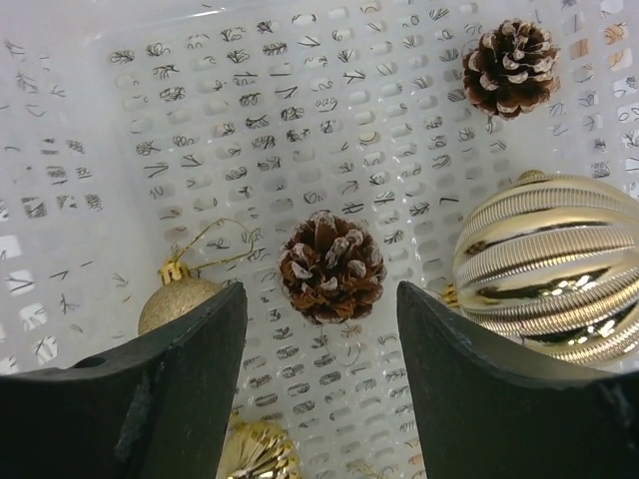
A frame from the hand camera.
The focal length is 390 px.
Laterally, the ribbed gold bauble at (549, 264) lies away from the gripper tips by 7.5 centimeters to the right.
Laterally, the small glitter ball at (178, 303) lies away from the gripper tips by 5.1 centimeters to the left.
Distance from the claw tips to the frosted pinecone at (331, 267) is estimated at 1.4 centimeters.
